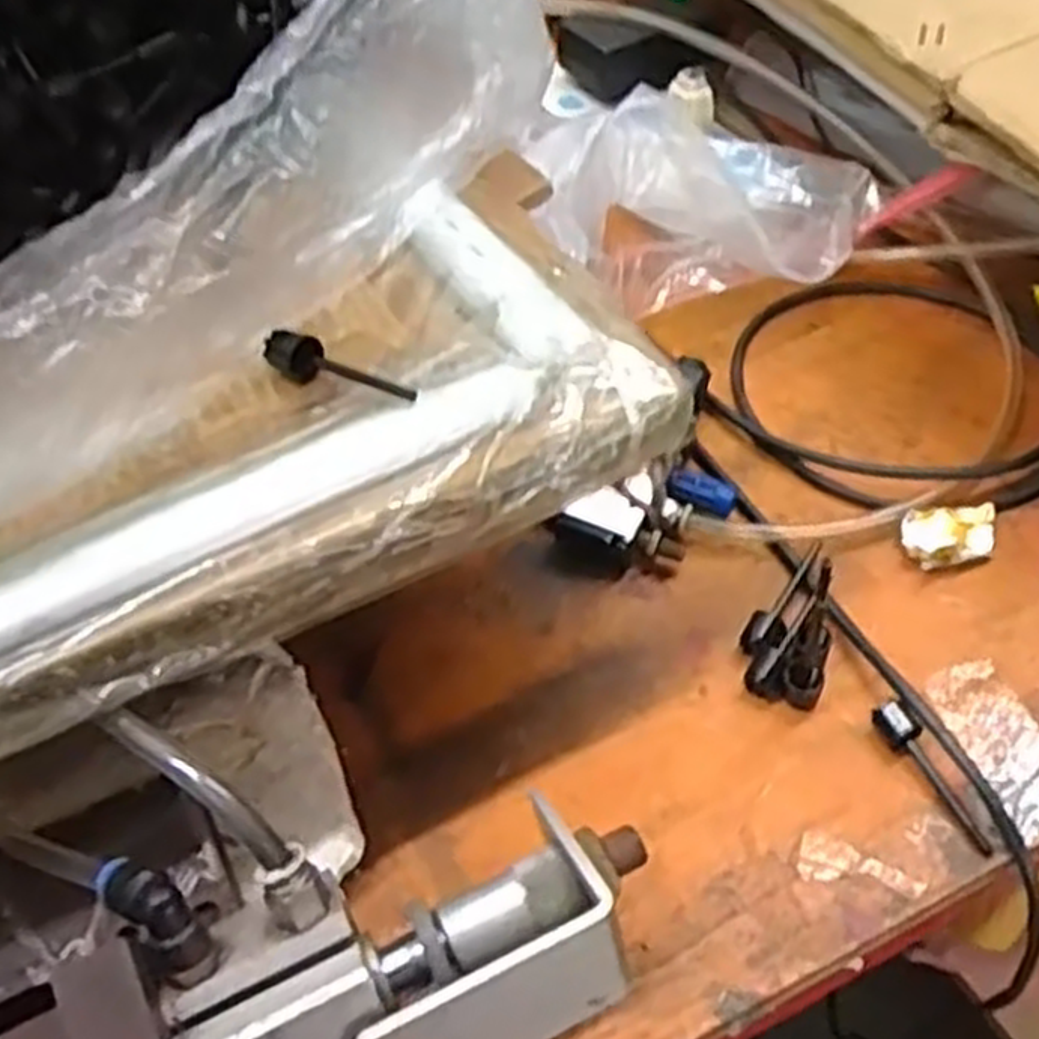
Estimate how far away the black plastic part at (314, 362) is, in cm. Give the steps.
Opposite edges: (269, 333), (410, 403)
True span ≈ 5.2 cm
Apparent span = √((410 - 269)² + (403 - 333)²) = 157 px
Focal length ≈ 1110 px
Depth = focal length × true span / apparent span = 1110 × 5.2 / 157 = 36.8 cm
